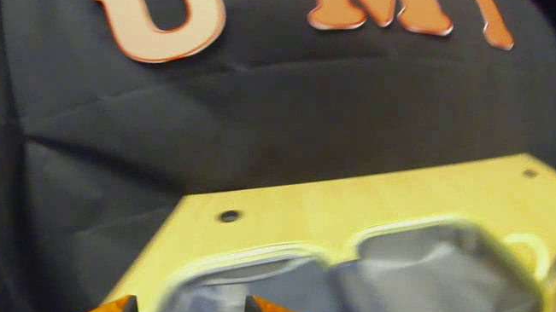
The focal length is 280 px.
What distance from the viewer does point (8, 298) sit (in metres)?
0.26

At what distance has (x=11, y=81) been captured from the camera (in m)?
0.41

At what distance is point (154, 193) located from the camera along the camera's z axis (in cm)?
61.1

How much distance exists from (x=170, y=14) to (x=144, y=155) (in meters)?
0.37

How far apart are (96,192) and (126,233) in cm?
14.1

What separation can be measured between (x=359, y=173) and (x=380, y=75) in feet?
0.84

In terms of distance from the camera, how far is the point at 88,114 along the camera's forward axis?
506mm

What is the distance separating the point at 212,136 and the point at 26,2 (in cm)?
68.4

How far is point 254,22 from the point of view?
0.49 metres

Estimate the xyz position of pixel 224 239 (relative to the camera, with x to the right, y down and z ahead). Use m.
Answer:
(-0.078, 0.145, 0.391)

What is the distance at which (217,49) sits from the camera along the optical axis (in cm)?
50.9

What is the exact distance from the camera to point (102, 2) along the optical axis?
409mm

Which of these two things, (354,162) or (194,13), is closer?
(194,13)

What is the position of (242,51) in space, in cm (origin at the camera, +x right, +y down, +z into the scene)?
(-5.9, -24.3, 51.5)

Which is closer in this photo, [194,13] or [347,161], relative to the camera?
[194,13]

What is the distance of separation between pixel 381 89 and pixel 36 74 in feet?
2.67

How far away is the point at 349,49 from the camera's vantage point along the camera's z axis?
1.681ft

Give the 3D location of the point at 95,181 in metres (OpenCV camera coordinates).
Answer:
(-0.438, 0.064, 0.542)

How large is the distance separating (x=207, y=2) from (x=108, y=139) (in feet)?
1.36

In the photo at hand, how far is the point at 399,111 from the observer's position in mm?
566
